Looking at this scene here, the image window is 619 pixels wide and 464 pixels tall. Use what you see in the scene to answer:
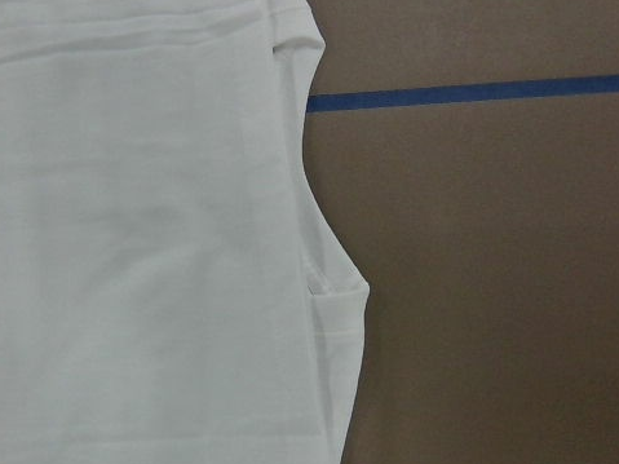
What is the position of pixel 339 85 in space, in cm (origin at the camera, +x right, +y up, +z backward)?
(1.7, 8.4, -34.6)

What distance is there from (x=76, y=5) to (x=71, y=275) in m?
0.161

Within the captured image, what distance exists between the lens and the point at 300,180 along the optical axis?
33.7cm

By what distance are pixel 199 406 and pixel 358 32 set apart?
9.04 inches

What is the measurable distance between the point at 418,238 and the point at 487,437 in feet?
0.361

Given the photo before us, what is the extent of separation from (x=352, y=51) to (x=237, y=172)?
9.8cm

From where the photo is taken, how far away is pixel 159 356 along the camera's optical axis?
32.2 centimetres

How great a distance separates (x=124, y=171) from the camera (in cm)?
33.9

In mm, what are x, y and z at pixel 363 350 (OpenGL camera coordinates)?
(29, -64, -323)

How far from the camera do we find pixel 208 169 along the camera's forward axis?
33.8 centimetres

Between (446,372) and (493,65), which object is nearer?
(446,372)

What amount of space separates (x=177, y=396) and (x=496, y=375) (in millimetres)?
170

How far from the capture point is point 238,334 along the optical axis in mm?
323

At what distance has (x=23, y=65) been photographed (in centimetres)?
34.9

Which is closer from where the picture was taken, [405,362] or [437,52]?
[405,362]

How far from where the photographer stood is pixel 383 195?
1.100 ft

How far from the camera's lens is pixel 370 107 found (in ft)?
1.127

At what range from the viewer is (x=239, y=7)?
35.1 centimetres

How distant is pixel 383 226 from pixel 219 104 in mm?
117

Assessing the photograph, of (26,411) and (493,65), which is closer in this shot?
(26,411)

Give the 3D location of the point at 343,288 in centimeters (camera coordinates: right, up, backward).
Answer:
(1.8, -3.1, -32.5)
